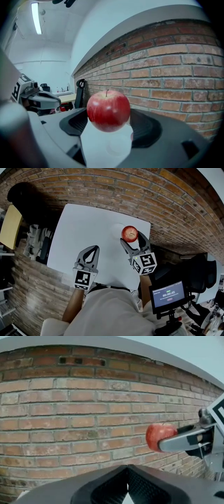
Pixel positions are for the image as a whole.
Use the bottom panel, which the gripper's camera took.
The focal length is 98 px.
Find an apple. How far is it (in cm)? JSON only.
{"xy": [159, 437], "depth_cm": 20.6}
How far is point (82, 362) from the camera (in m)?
0.401
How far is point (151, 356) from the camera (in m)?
0.477
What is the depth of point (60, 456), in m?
0.378
